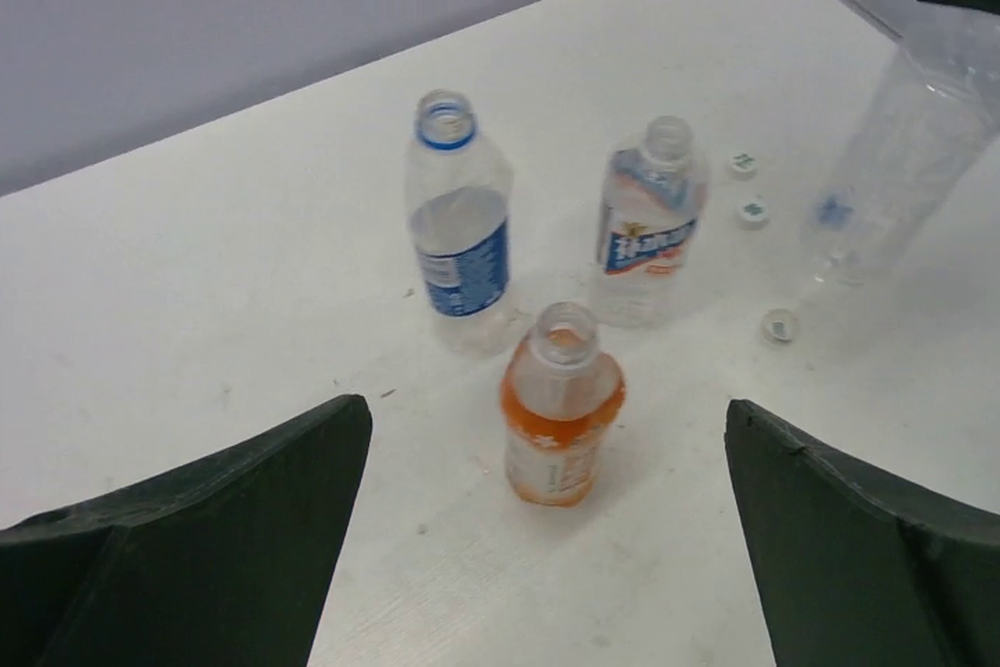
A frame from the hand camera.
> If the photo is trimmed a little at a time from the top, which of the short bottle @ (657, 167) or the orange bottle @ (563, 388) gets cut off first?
the short bottle
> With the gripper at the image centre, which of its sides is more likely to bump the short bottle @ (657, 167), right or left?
right
